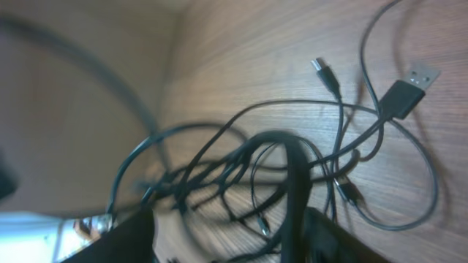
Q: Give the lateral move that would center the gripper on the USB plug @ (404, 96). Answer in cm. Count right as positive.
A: 15.5
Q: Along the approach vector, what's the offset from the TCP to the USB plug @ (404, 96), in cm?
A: 13.6
